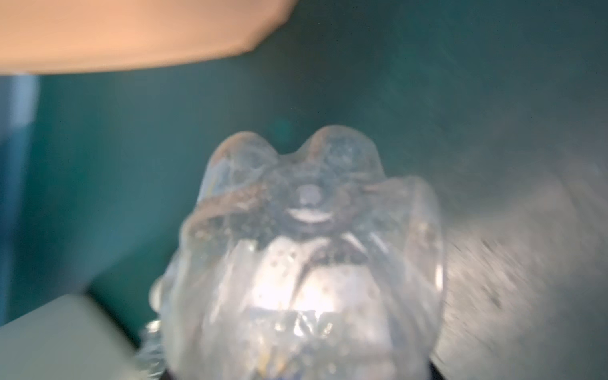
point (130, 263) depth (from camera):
360 mm.
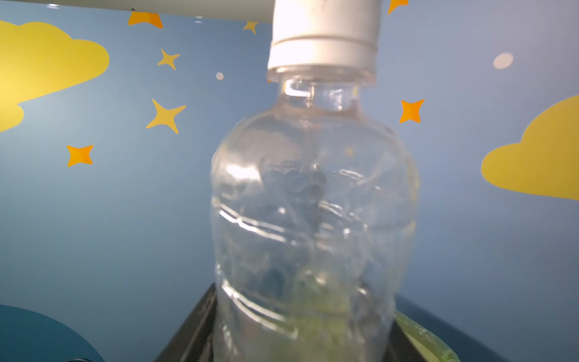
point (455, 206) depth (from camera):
432 mm.
